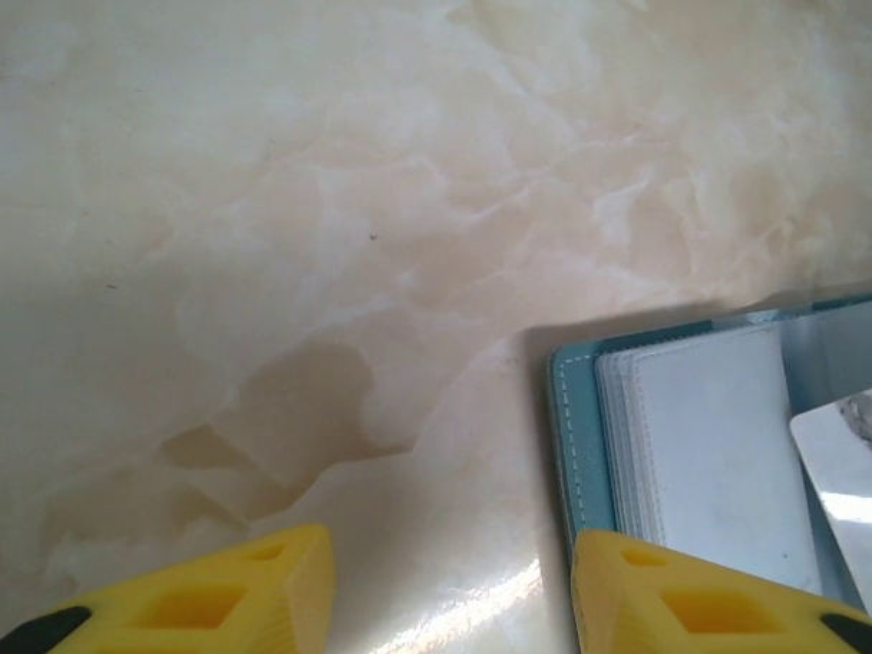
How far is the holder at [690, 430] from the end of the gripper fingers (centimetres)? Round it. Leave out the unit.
7
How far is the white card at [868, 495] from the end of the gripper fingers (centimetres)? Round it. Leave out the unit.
12
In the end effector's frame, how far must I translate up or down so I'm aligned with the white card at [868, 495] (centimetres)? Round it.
3 down
